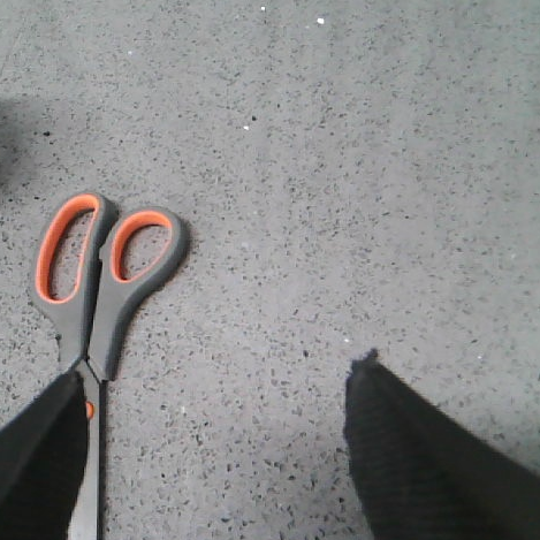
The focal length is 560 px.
### How far forward must the end effector still travel before its fingertips come level with the scissors at (91, 319)? A rough figure will do.
14 centimeters

